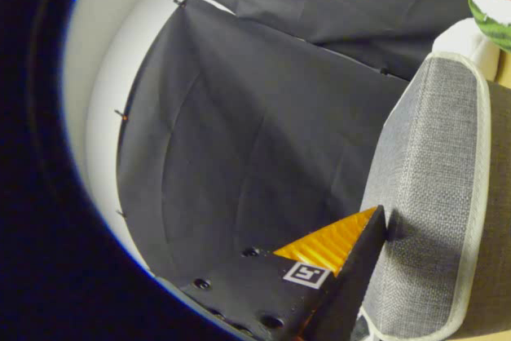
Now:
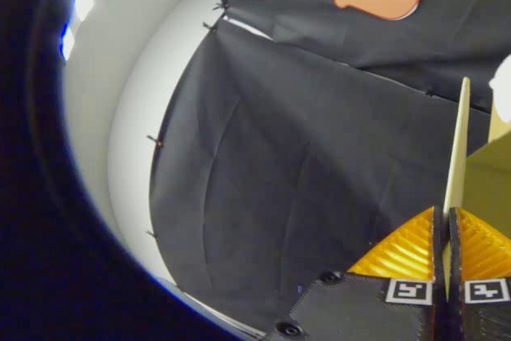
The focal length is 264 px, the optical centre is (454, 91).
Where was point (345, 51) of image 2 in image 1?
[302, 26]
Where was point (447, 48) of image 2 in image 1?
[399, 24]
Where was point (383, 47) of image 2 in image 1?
[338, 24]
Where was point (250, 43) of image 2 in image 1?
[215, 18]
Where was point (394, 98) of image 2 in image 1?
[347, 75]
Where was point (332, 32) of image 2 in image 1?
[290, 7]
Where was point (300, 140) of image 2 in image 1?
[254, 116]
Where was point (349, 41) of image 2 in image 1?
[305, 16]
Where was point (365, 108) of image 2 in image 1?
[317, 85]
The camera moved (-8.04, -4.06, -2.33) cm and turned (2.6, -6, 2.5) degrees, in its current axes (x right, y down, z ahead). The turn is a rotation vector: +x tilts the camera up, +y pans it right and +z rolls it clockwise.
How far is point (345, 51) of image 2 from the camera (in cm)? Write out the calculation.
In image 1: (302, 26)
Lens distortion: too large to triangulate
Depth ≈ 102.9 cm
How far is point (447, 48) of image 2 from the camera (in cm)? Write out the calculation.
In image 1: (399, 24)
Lens distortion: too large to triangulate
Depth ≈ 90.5 cm
